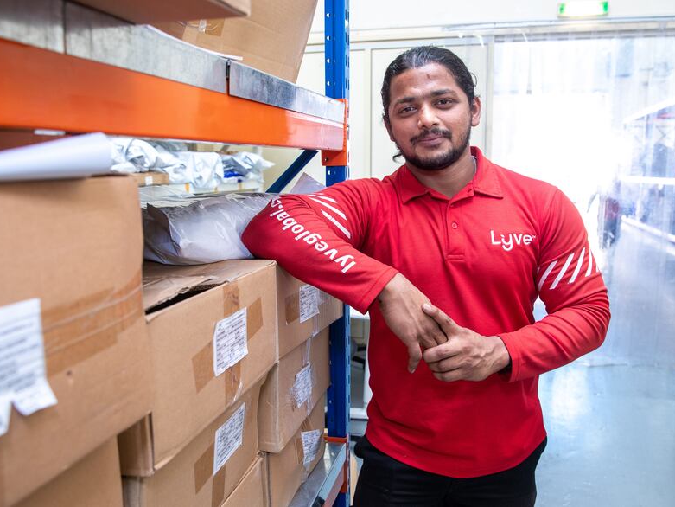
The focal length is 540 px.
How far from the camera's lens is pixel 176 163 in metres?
2.73

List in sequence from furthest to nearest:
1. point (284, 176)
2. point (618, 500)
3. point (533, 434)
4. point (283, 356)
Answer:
1. point (618, 500)
2. point (284, 176)
3. point (533, 434)
4. point (283, 356)

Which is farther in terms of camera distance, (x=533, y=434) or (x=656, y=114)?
(x=656, y=114)

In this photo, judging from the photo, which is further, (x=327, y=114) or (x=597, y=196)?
(x=597, y=196)

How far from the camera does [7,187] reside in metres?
0.45

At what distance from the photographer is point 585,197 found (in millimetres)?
3558

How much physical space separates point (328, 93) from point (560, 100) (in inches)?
100

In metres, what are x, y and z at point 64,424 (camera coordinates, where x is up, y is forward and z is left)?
(-0.16, 0.50, 0.26)

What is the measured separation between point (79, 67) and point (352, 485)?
6.59 feet

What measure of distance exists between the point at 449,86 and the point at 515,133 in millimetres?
2435

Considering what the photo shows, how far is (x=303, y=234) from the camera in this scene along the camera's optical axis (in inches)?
42.5

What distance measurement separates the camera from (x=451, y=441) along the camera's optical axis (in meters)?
1.23

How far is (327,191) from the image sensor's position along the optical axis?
1.28 metres

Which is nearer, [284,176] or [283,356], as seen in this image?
[283,356]

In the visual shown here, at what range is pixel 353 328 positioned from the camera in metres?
3.39

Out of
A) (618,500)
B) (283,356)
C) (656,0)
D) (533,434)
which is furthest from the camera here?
(656,0)

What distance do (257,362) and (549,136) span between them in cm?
314

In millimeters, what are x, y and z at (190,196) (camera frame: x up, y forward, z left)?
(150, 1420, 389)

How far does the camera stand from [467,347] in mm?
1074

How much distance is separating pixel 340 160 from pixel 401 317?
0.58 meters

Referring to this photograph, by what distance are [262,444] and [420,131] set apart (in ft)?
2.60

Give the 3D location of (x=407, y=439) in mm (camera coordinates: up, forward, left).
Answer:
(-436, 1266, -165)

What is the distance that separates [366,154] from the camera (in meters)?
3.49
